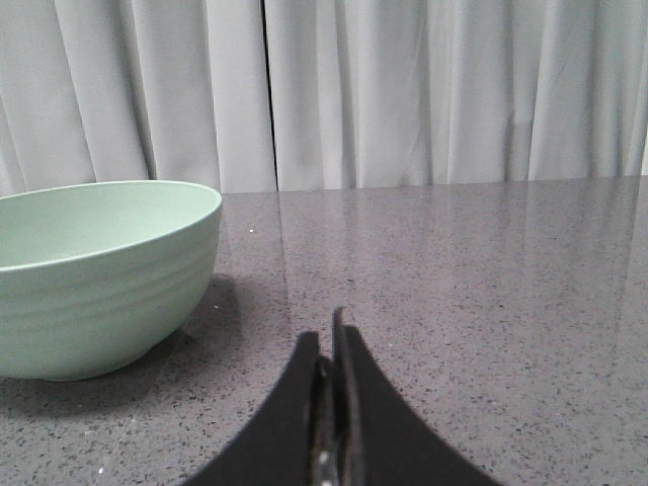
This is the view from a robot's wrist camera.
Sideways distance, fingertips to the bowl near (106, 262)? Reply in plain English. Lining my fingers up with the bowl takes a sideways move of 4 inches to the left.
Tell me the along-axis distance from the gripper's tips to the bowl. Reply in plain English. The along-axis distance from the fingertips to the bowl works out to 5 inches.
